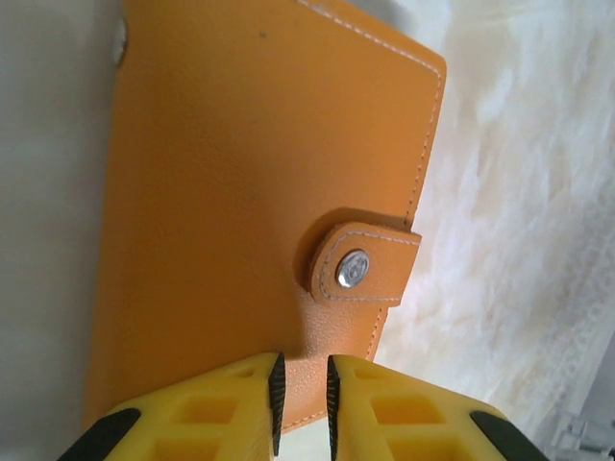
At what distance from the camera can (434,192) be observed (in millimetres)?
134

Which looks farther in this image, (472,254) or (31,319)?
(472,254)

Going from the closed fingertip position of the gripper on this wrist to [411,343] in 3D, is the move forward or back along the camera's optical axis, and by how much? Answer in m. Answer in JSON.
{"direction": "forward", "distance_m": 0.064}

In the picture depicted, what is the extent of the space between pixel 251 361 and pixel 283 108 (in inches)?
2.13

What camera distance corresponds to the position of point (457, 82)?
0.122 m

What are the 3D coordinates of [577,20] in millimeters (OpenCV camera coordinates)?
(121, -94, 165)

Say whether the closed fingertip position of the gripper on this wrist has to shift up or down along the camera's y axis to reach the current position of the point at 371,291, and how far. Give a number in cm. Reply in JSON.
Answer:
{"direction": "up", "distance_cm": 2.0}

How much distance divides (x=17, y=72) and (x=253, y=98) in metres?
0.034

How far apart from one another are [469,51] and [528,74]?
0.048 meters

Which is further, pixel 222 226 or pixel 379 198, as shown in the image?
pixel 379 198

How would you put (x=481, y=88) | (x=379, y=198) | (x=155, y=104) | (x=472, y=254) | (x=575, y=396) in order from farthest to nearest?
(x=575, y=396) → (x=472, y=254) → (x=481, y=88) → (x=379, y=198) → (x=155, y=104)

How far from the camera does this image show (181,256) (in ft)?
0.211

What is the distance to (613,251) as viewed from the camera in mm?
383

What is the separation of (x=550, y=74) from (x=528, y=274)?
11.9 cm

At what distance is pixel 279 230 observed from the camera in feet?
0.243

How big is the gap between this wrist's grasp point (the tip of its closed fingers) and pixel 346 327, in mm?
16

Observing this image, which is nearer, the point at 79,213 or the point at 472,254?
the point at 79,213

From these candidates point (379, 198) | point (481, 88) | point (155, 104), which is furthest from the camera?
point (481, 88)

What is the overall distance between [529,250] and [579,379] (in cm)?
42.4

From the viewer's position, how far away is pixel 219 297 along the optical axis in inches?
2.81

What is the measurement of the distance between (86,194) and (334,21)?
2.08 inches

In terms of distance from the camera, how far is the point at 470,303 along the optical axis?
185mm

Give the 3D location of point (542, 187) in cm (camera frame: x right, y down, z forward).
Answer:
(12.9, -2.5, 20.0)

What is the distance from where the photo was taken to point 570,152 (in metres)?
0.211

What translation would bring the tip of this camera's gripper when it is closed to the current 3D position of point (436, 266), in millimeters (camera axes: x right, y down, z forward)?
(53, -21, 57)

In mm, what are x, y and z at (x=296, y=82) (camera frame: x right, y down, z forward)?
(-1, -27, 66)

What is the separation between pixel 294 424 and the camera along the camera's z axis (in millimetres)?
101
